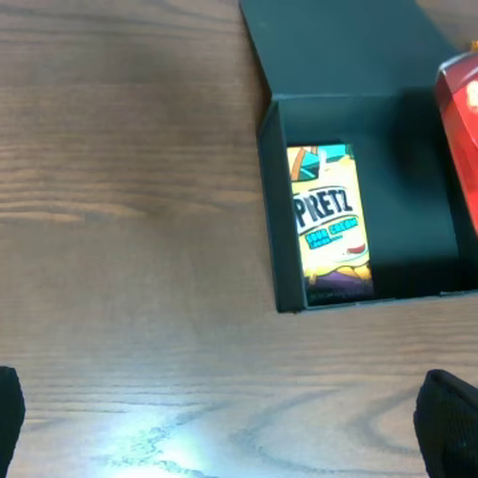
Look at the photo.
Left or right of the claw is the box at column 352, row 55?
right
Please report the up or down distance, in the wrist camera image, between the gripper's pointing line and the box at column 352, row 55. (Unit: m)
up by 0.050 m
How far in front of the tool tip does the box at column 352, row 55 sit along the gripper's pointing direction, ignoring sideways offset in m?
0.378 m
